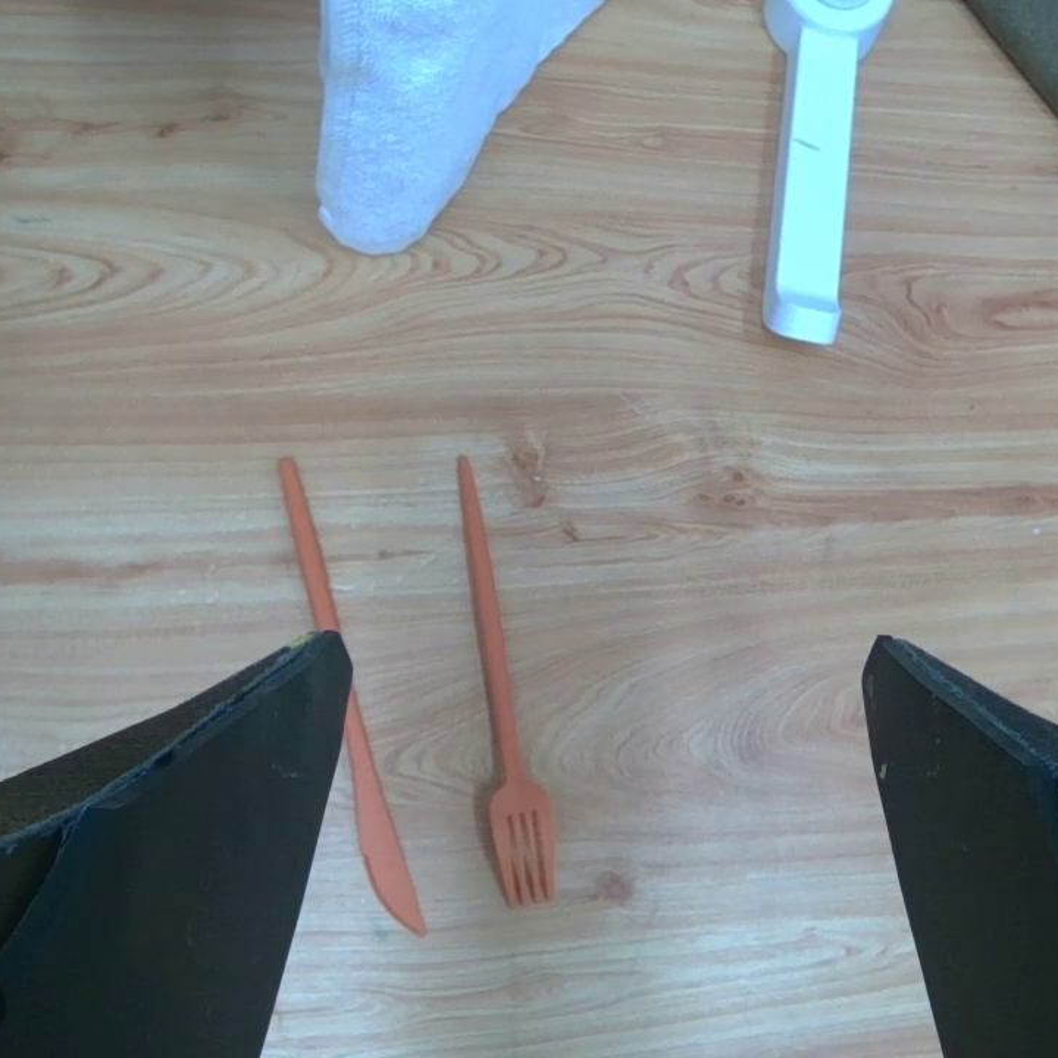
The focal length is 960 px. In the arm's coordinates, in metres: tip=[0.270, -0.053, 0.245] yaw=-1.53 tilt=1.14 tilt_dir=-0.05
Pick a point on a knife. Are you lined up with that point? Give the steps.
Knife: pixel (373, 817)
Going straight down, the gripper lands at: (500, 734)
Gap right in the image: about -0.045 m
Gap up in the image: about -0.032 m
Image right, in the arm's axes = (cos(yaw), sin(yaw)) = (cos(-1.53), sin(-1.53)) = (0.041, -0.999)
Image up, in the arm's axes = (-sin(yaw), cos(yaw)) = (0.999, 0.041)
Move = gap right * image right + gap up * image up = -0.045 * (0.041, -0.999) + (-0.032) * (0.999, 0.041) = (-0.034, 0.044) m
Target = tip + move = (0.270, -0.053) + (-0.034, 0.044) = (0.236, -0.009) m
Distance to move = sqrt((-0.034)^2 + 0.044^2) = 0.056 m
Lined up (within 0.02 m)? 0.056 >= 0.02, so no
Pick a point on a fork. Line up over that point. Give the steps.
Fork: pixel (491, 663)
Going straight down, the gripper lands at: (500, 734)
Gap right in the image: about -0.004 m
Gap up in the image: about 0.026 m
Image right, in the arm's axes = (cos(yaw), sin(yaw)) = (cos(-1.53), sin(-1.53)) = (0.041, -0.999)
Image up, in the arm's axes = (-sin(yaw), cos(yaw)) = (0.999, 0.041)
Move = gap right * image right + gap up * image up = -0.004 * (0.041, -0.999) + 0.026 * (0.999, 0.041) = (0.026, 0.005) m
Target = tip + move = (0.270, -0.053) + (0.026, 0.005) = (0.296, -0.048) m
Distance to move = sqrt(0.026^2 + 0.005^2) = 0.026 m
Lined up before moving (within 0.02 m)? 0.026 >= 0.02, so no
